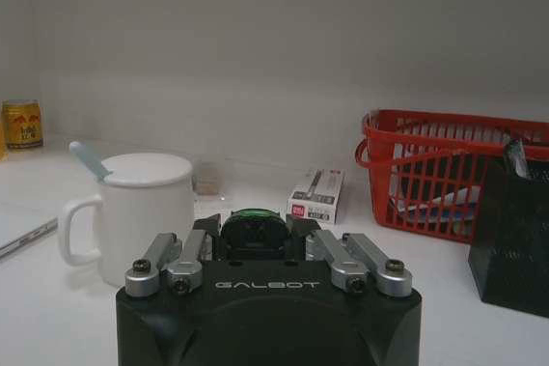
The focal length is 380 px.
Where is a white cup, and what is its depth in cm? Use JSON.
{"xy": [142, 201], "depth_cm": 30.1}
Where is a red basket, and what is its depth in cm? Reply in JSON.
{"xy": [425, 164], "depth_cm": 38.8}
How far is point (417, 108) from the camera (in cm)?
54.6
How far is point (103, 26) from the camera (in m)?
0.744
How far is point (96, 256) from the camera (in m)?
0.315
